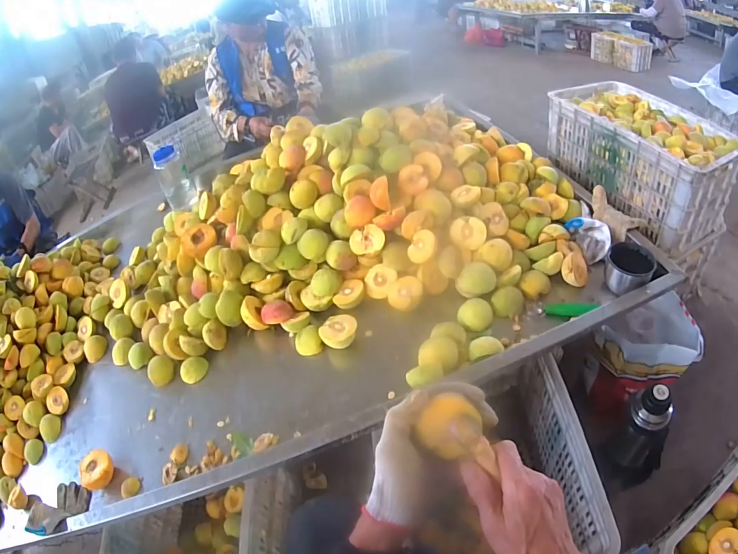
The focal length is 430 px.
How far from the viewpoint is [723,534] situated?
426mm

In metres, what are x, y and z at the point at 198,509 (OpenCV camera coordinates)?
(-0.455, 0.558, 0.899)

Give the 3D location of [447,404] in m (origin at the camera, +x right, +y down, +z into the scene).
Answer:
(0.068, 0.113, 0.363)

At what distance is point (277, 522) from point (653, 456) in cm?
81.0

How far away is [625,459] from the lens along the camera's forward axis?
72.1 cm

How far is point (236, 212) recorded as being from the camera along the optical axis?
859mm

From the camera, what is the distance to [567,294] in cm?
72.4

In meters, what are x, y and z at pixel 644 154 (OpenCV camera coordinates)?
(0.679, -0.333, 0.890)

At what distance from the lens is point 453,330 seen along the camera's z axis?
0.683 m

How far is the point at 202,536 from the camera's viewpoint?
82.8cm

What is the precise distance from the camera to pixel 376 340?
72.9 cm

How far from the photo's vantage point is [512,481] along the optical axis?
319 mm

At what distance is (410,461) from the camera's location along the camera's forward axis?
349mm
